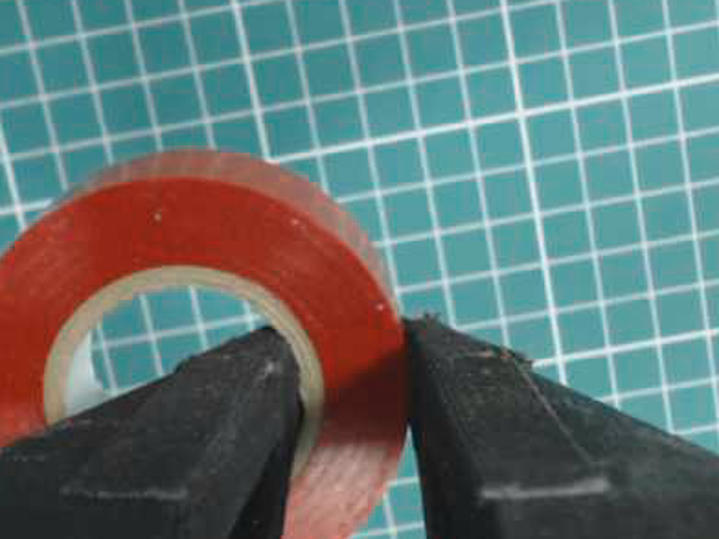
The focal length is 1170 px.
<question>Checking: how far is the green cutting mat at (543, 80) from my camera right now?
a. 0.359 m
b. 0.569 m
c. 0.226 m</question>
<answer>c</answer>
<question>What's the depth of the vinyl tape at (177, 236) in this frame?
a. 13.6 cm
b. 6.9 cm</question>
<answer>a</answer>
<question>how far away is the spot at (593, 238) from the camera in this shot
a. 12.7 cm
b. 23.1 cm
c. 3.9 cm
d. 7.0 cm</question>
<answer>b</answer>
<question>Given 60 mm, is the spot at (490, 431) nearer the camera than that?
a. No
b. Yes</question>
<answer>a</answer>
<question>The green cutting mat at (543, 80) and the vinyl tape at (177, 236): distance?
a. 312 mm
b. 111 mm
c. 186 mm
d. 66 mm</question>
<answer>b</answer>
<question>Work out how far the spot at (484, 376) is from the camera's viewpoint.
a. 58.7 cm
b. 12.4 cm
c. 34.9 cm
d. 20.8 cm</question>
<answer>b</answer>
